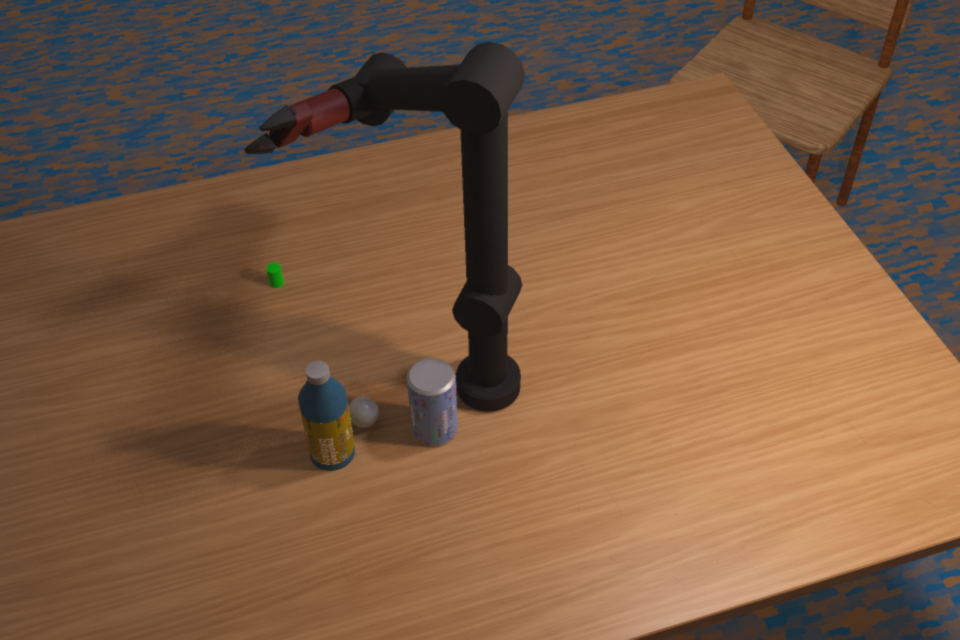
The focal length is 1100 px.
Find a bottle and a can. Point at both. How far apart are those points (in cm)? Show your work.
Bottle: pixel (326, 419), depth: about 144.3 cm
Can: pixel (432, 401), depth: about 147.6 cm
Offset in the image plane: about 14.0 cm
Depth offset = 147.6 - 144.3 = 3.3 cm
Straight-line distance = sqrt(offset in the image plane^2 + depth offset^2) = sqrt(14.0^2 + 3.3^2) = 14.4 cm
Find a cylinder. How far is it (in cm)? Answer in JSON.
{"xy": [275, 275], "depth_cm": 175.1}
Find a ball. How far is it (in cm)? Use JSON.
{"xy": [363, 412], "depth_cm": 154.8}
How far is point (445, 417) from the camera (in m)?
1.51
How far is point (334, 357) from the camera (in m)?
1.67
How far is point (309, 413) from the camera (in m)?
1.44
